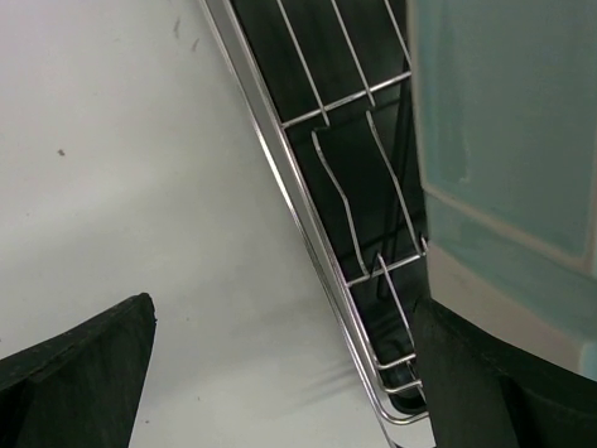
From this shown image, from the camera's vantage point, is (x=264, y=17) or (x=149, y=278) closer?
(x=264, y=17)

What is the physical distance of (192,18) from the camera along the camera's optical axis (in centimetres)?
35.0

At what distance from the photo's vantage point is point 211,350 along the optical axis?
373mm

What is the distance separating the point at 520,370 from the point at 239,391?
1.050 ft

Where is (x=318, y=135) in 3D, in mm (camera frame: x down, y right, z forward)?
(-59, 14, 335)

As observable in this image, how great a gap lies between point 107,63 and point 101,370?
0.294m

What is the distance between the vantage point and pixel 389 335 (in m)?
0.350

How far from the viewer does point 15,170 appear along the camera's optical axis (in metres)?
0.355

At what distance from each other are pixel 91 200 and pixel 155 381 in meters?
0.144

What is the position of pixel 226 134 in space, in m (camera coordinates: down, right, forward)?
(-0.064, -0.051, 0.358)

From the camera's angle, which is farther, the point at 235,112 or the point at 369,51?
the point at 235,112

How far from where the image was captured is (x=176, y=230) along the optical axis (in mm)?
363

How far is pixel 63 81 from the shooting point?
0.350m

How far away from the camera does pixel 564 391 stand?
0.246 feet

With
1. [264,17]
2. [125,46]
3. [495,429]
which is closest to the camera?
[495,429]

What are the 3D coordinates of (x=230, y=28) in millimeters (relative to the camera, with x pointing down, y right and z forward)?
(-122, -42, 314)

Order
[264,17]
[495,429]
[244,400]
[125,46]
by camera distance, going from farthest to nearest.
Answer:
1. [244,400]
2. [125,46]
3. [264,17]
4. [495,429]

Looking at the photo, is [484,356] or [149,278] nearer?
[484,356]

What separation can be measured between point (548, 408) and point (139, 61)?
0.348m

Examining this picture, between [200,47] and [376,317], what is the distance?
22.7 centimetres

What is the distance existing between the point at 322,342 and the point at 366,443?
0.302 feet

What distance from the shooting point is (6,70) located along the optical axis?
348mm

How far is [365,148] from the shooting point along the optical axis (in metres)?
0.339
